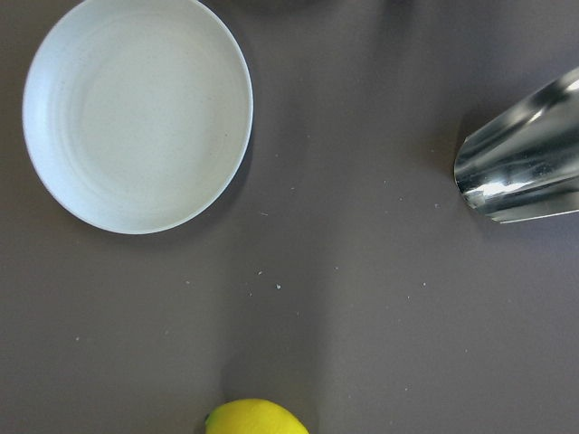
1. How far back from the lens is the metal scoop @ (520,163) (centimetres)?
30.7
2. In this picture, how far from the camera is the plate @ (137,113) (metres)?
0.366
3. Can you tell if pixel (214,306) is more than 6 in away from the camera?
yes
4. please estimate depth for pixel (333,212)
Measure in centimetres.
34.6
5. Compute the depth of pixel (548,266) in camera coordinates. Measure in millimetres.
325
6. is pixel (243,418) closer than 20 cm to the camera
no
